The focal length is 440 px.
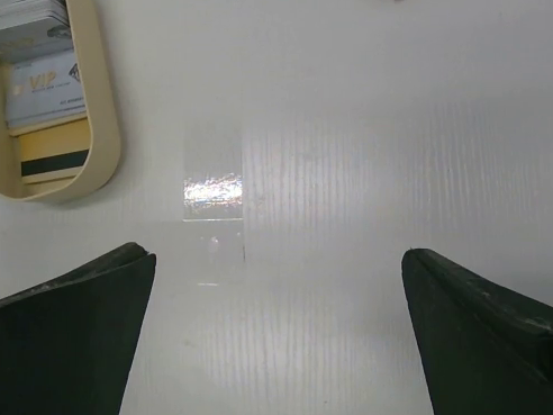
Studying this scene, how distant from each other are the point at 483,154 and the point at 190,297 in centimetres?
23.4

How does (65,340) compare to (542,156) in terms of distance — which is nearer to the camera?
(65,340)

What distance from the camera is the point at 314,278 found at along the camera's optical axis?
0.316 meters

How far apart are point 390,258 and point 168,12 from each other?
0.861ft

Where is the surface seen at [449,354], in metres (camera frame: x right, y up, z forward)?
(0.043, -0.037, 0.109)

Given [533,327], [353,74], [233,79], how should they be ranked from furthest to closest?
[233,79]
[353,74]
[533,327]

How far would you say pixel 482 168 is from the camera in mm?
294

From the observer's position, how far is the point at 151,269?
15.4 centimetres

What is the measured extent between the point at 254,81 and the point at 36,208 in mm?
214

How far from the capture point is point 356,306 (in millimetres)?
308

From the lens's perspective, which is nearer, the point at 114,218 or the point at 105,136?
the point at 105,136

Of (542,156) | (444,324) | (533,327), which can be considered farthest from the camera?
(542,156)

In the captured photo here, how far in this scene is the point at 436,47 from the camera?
0.307 meters

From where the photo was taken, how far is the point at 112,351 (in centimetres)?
11.8

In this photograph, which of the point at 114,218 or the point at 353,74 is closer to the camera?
the point at 353,74

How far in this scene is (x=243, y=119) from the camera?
0.337m

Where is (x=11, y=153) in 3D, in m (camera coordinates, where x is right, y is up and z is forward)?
(-0.220, 0.045, 0.367)

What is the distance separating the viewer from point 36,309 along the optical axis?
88 millimetres

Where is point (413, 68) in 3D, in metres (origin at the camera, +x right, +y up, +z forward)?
(0.097, 0.099, 0.309)

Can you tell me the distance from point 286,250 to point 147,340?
130mm

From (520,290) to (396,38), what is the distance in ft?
0.632

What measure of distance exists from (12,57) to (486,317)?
0.413 m

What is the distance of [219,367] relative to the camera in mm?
328
